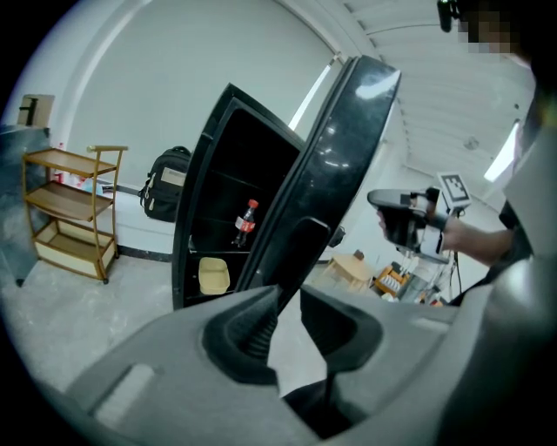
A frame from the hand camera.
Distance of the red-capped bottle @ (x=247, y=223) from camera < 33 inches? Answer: yes
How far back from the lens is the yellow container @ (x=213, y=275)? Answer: 18.9 inches
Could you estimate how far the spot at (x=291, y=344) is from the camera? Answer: 31.7 inches
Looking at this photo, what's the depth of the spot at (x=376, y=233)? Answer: 78.6 inches
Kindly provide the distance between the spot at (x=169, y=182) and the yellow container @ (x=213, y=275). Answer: 24.2 inches
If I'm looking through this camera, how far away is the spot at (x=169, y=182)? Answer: 24.4 inches
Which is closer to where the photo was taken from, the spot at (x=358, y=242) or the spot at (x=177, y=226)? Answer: the spot at (x=177, y=226)
